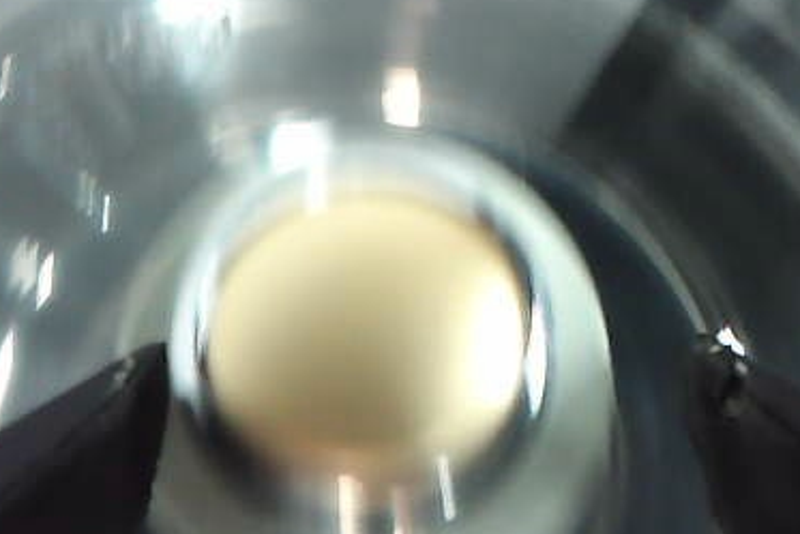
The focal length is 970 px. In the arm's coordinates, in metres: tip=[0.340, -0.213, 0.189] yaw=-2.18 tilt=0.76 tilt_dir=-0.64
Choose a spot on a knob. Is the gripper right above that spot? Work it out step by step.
Knob: pixel (369, 329)
Spot straight below the gripper: (429, 371)
Offset right in the image ≈ -0.008 m
Offset up in the image ≈ 0.001 m
Image right, in the arm's axes = (cos(yaw), sin(yaw)) = (cos(-2.18), sin(-2.18)) = (-0.572, -0.820)
Image up, in the arm's axes = (-sin(yaw), cos(yaw)) = (0.820, -0.572)
Move = offset right × image right + offset up × image up = -0.008 × (-0.572, -0.820) + 0.001 × (0.820, -0.572) = (0.005, 0.006) m
New position = tip + move = (0.340, -0.213) + (0.005, 0.006) = (0.345, -0.207) m
Length of the move = √(0.005² + 0.006²) = 0.008 m
Lined up (within 0.02 m)? 0.008 < 0.02, so yes
